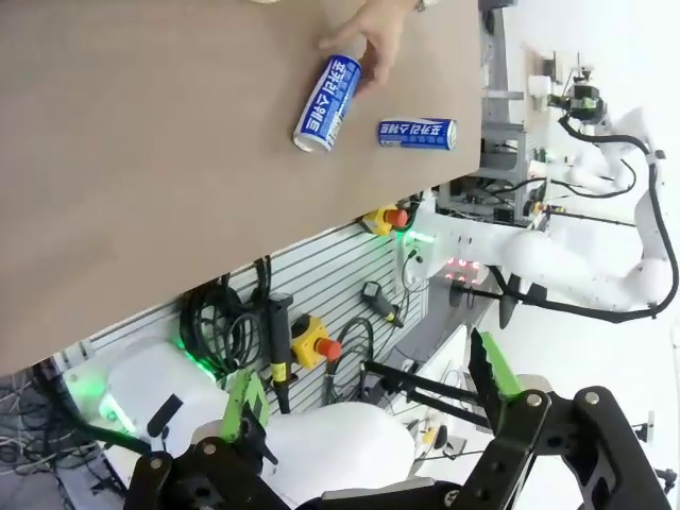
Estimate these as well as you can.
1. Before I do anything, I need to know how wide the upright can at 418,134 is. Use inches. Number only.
2
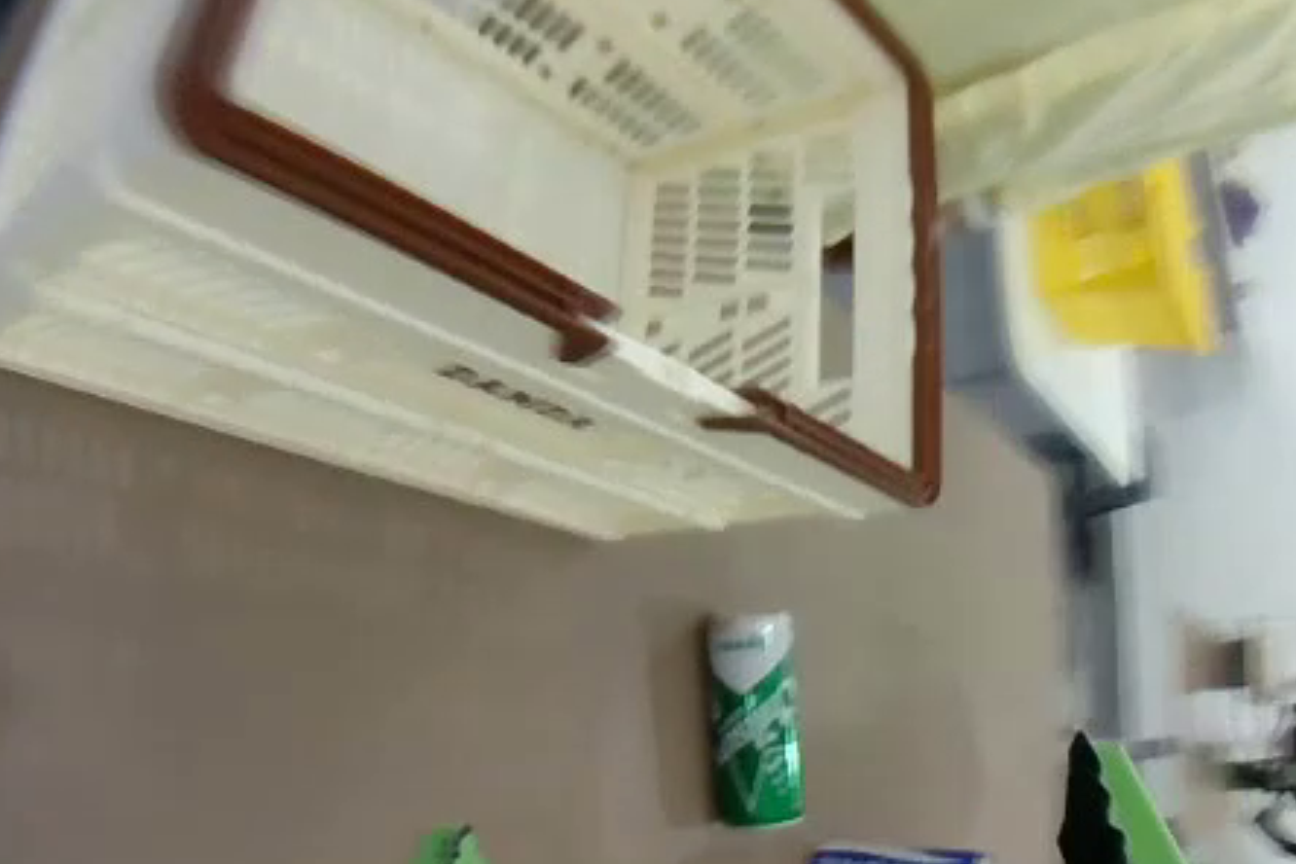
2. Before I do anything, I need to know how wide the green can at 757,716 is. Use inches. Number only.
2
